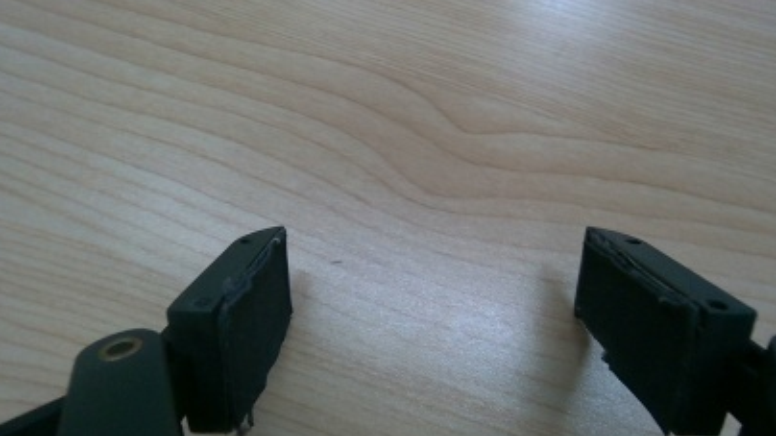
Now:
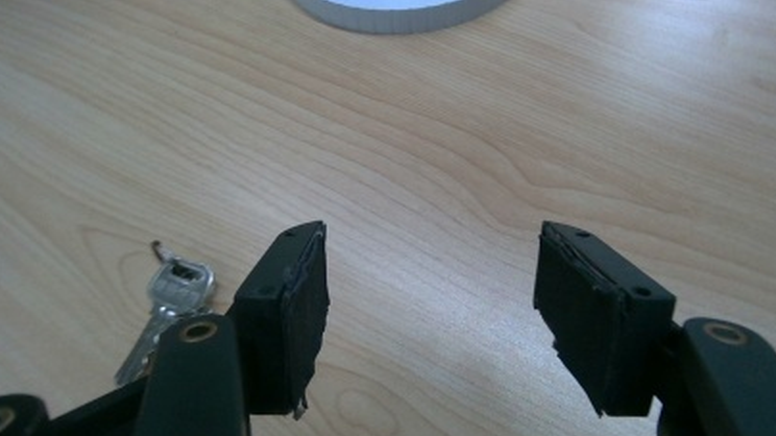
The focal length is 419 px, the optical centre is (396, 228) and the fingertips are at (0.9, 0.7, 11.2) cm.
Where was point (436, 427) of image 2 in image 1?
out of view
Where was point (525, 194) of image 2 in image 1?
[457, 147]
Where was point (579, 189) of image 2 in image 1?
[530, 131]
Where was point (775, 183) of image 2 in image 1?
[771, 98]
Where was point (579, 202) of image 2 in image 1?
[534, 150]
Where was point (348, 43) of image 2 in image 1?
out of view
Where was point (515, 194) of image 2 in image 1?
[443, 149]
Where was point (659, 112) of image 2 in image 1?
[609, 20]
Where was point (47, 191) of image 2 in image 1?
out of view
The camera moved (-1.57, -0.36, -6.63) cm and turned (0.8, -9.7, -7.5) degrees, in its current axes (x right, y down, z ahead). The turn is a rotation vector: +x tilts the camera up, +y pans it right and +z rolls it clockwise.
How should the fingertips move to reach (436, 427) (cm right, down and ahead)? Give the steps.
Same point in image 1: out of view, so can't triangulate
Depth ≈ 14.9 cm
Right of the camera = (x - centre x) * depth / focal length = (436 - 396) * 14.9 / 419 = 1.4 cm
Down from the camera = (y - centre y) * depth / focal length = (427 - 228) * 14.9 / 419 = 7.1 cm
Offset = (right, down, depth) - fingertips = (1.4, 7.1, 14.9) - (0.9, 0.7, 11.2) = (0.5, 6.4, 3.7) cm
If I closed now, would that point be between the fingertips? no
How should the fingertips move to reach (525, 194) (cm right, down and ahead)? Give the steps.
Same point in image 1: (457, 147)
Lens distortion: small
Without the rotation = (457, 147) rotated by (-0.8, 9.7, 7.5) degrees = (542, 164)
Shift in y = 164 - 194 = -30 px
Pixels from centre = 164 - 228 = -64 px
Depth = (focal length * move down - pixels from centre * move ahead) / shift = (419 * (-0.36) - (-64) * (-6.63)) / (-30) = (-150.84 - 424.32) / (-30) = -575.16 / (-30) = 19.2 cm
Right of the camera = (x - centre x) * depth / focal length = (525 - 396) * 19.2 / 419 = 5.9 cm
Down from the camera = (y - centre y) * depth / focal length = (194 - 228) * 19.2 / 419 = -1.6 cm
Offset = (right, down, depth) - fingertips = (5.9, -1.6, 19.2) - (0.9, 0.7, 11.2) = (5.0, -2.3, 8.0) cm
If I closed now, would that point be between the fingertips? no
